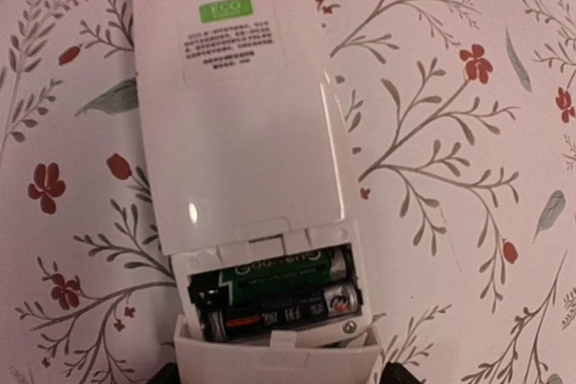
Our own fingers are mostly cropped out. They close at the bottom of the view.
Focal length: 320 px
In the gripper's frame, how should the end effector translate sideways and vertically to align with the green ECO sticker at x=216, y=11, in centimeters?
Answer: You'd move 1.9 centimeters left and 10.6 centimeters up.
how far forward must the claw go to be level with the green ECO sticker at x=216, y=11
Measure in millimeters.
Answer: Estimated 33 millimeters.
